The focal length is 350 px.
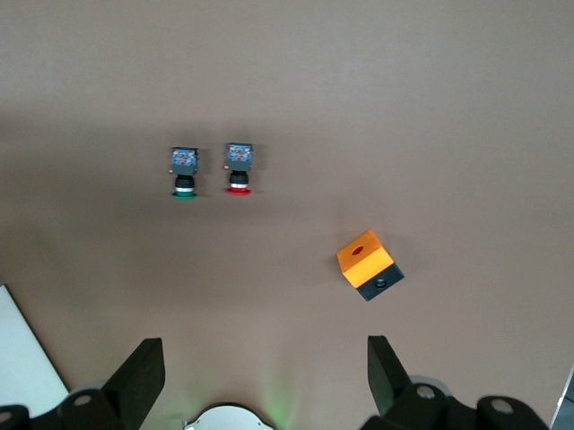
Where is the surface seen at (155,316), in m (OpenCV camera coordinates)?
(-0.248, 0.187, 0.642)

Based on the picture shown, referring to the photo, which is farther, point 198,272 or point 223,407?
point 223,407

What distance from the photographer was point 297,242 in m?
0.593

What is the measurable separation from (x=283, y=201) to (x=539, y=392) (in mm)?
667

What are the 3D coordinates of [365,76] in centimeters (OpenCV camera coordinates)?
(11.2, -20.5, 50.6)

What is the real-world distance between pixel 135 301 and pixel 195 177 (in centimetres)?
26.5

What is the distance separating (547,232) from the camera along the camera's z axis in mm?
589

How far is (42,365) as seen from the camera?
0.645 metres

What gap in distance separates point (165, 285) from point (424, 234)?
1.518ft

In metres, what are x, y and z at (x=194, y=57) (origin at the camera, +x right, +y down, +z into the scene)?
(-0.137, -0.229, 0.497)

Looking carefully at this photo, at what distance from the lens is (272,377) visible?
691 millimetres

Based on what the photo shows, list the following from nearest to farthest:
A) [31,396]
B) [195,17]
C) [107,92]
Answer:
1. [195,17]
2. [107,92]
3. [31,396]

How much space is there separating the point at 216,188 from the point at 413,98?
334 millimetres

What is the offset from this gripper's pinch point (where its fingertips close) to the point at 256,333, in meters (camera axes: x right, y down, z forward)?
(-0.052, 0.162, 0.492)

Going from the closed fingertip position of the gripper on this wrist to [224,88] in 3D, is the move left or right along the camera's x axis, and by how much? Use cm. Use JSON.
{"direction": "left", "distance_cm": 8.4}

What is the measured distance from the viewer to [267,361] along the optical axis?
0.678 metres

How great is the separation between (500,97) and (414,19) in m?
0.176

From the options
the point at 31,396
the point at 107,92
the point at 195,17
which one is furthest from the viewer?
the point at 31,396

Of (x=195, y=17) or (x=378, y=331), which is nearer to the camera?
(x=195, y=17)

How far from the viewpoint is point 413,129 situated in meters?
0.532

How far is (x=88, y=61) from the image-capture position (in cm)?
49.8

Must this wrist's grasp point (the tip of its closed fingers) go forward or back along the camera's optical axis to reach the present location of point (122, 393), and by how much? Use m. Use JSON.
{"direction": "back", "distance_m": 0.050}

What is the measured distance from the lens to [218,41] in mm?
490

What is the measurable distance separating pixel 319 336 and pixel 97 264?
424 mm

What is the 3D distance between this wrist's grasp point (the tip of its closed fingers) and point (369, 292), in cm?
40.3

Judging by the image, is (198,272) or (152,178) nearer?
(152,178)

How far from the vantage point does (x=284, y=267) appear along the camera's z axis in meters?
0.609
